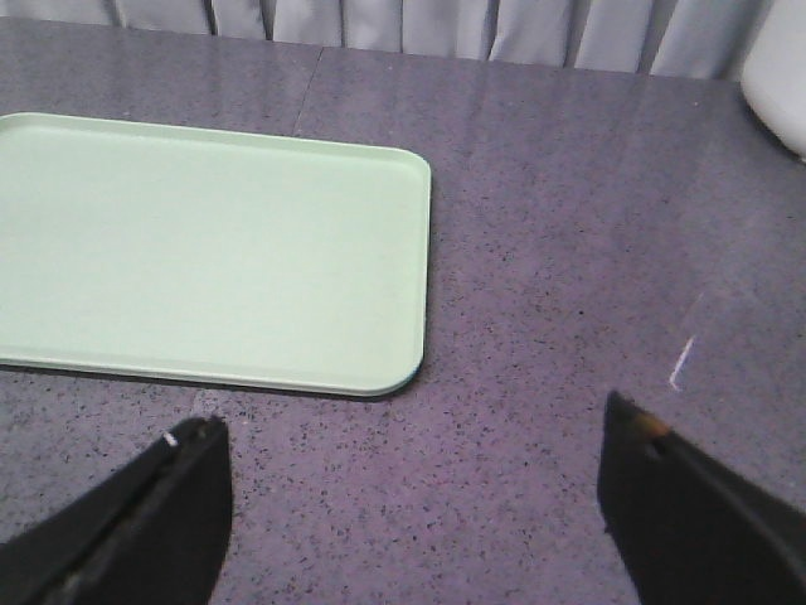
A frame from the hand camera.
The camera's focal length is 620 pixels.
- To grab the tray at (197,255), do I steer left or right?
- Left
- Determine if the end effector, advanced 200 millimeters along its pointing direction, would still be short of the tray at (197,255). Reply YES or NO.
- YES
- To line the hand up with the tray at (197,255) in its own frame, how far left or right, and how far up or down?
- Left 146 millimeters / down 59 millimeters
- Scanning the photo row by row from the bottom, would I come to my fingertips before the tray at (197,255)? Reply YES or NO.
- YES
